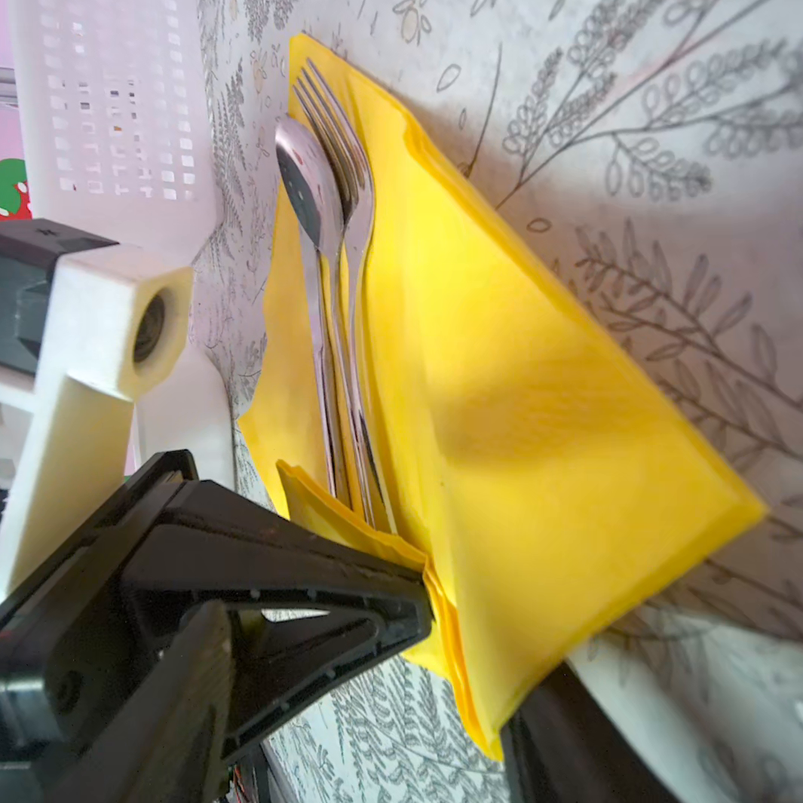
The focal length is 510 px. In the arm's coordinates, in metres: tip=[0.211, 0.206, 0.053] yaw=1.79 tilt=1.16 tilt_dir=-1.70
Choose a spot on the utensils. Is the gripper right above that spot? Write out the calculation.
Utensils: pixel (358, 237)
Spot straight below the gripper: (463, 596)
Error right in the image ≈ -0.071 m
Error up in the image ≈ 0.071 m
Image right, in the arm's axes = (cos(yaw), sin(yaw)) = (cos(1.79), sin(1.79)) = (-0.217, 0.976)
Image up, in the arm's axes = (-sin(yaw), cos(yaw)) = (-0.976, -0.217)
Move = error right * image right + error up * image up = -0.071 * (-0.217, 0.976) + 0.071 * (-0.976, -0.217) = (-0.054, -0.085) m
Target = tip + move = (0.211, 0.206) + (-0.054, -0.085) = (0.157, 0.121) m
Length of the move = sqrt((-0.054)^2 + (-0.085)^2) = 0.101 m
Lined up (within 0.02 m)? 0.101 >= 0.02, so no
